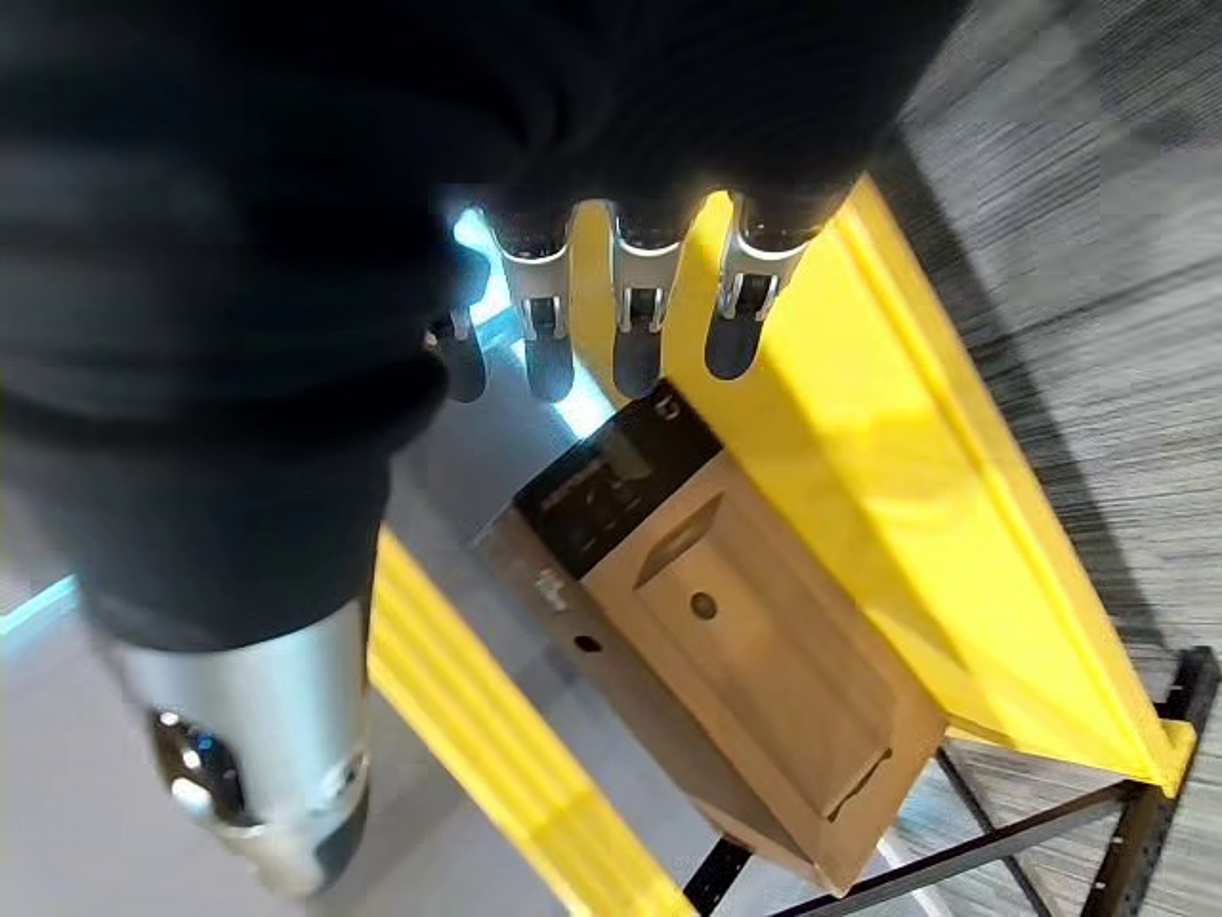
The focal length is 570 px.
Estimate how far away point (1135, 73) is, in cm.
40.6
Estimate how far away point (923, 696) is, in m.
0.729
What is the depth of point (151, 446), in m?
0.051
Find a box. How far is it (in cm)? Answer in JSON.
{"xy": [642, 549], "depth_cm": 67.7}
